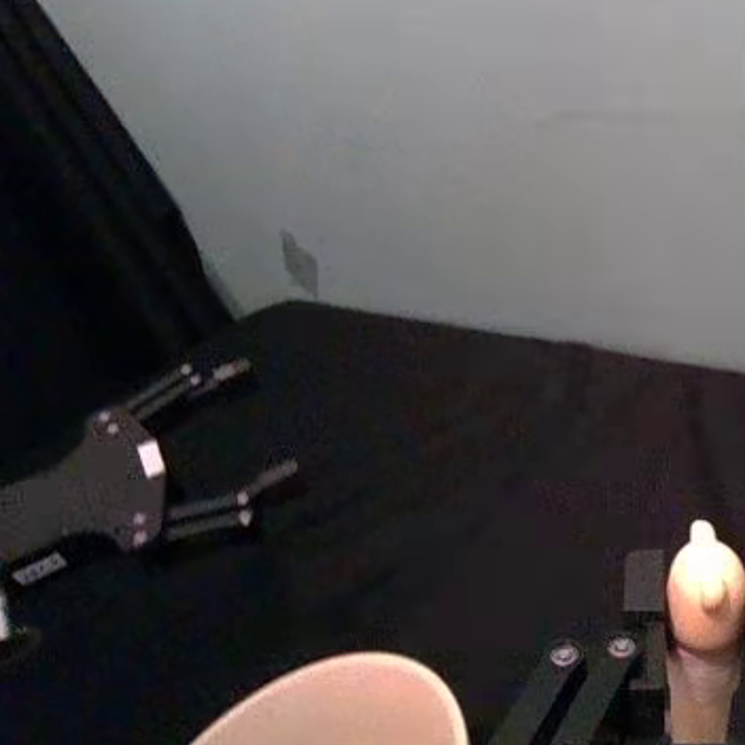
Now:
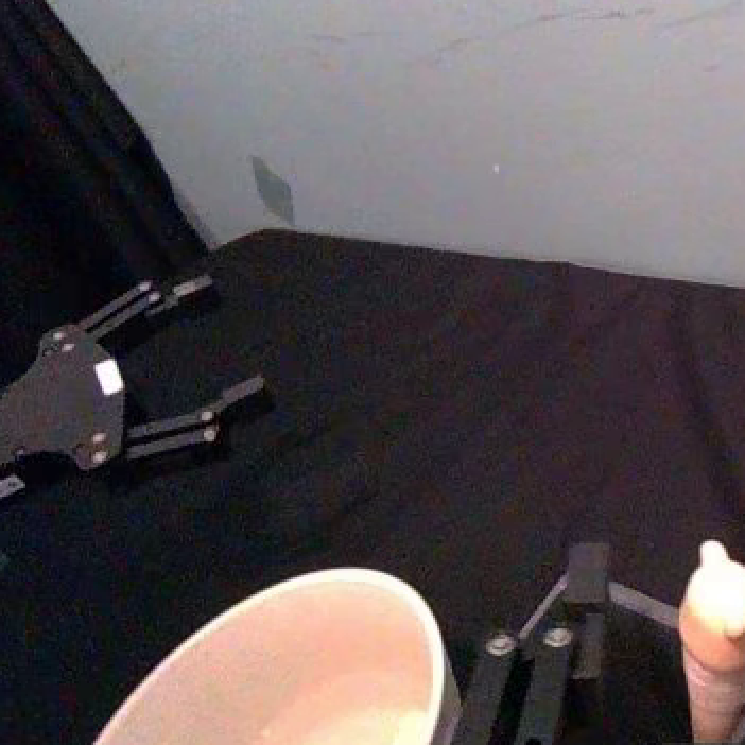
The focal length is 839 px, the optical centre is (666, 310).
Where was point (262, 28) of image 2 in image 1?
[300, 115]
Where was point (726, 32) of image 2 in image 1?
[744, 137]
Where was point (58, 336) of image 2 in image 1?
[103, 417]
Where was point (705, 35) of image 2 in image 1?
[724, 138]
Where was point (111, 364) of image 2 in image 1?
[153, 445]
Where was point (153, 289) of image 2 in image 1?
[194, 372]
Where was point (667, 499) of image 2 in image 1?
hidden
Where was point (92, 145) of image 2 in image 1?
[128, 217]
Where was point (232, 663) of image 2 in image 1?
[258, 742]
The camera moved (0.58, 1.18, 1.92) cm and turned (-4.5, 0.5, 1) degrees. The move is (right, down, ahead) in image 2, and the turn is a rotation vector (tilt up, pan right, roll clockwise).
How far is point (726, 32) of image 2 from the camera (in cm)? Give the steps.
In image 1: (744, 137)
Lens distortion: small
Without the rotation = (744, 137) rotated by (4.5, -0.5, -1) degrees = (734, 66)
Disparity in y = 66 - 32 = 34 px
Pixels from centre = 66 - 310 = -244 px
Depth = (focal length * move down - pixels from centre * move ahead) / disparity = (839 * 1.18 - (-244) * 1.92) / 34 = (990.02 - (-468.48)) / 34 = 1458.5 / 34 = 42.9 cm
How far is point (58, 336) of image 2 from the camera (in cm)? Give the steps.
In image 1: (103, 417)
Lens distortion: too large to triangulate
Estimated depth ≈ 38.0 cm
